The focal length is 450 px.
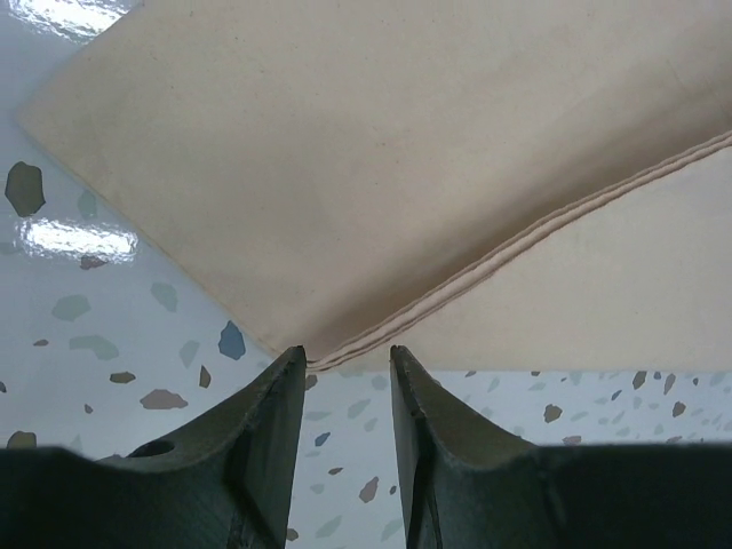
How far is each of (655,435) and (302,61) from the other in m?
0.409

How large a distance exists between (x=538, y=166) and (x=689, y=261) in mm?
149

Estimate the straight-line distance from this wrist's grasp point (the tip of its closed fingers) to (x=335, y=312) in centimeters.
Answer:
8.3

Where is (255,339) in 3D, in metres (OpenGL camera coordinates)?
(-0.058, -0.030, -0.221)

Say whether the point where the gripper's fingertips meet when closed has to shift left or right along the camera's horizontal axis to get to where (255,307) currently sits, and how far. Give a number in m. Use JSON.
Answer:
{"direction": "left", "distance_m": 0.048}

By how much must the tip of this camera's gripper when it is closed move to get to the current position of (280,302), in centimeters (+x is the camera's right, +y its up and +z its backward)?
(-3.7, 1.3, -6.9)

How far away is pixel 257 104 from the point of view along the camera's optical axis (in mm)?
183

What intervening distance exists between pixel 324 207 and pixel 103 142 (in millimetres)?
92

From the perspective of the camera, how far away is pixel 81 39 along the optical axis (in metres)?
0.156

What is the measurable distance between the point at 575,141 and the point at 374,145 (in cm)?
11.9

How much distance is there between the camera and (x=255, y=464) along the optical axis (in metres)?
0.078

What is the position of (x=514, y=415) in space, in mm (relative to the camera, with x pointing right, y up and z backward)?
(98, -96, -310)

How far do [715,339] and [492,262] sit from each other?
0.788 ft

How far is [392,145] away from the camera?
0.686 feet

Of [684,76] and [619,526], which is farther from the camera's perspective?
[684,76]

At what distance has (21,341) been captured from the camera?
0.184 m

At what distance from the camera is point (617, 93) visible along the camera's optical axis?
24.3 centimetres

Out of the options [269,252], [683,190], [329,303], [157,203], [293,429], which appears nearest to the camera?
[293,429]

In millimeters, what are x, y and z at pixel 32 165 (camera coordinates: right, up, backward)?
(-127, 42, -164)

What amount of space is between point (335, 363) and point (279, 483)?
14.1cm

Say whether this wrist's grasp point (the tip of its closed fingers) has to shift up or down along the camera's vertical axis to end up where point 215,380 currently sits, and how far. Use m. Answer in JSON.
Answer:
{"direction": "down", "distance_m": 0.026}

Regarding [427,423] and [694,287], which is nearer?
[427,423]

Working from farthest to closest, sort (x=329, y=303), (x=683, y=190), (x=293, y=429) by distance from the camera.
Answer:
(x=683, y=190), (x=329, y=303), (x=293, y=429)

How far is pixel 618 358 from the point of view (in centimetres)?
32.2

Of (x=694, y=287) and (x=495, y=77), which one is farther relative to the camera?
(x=694, y=287)

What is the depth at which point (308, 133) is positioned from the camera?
0.194 m

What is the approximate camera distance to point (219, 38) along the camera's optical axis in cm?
17.0
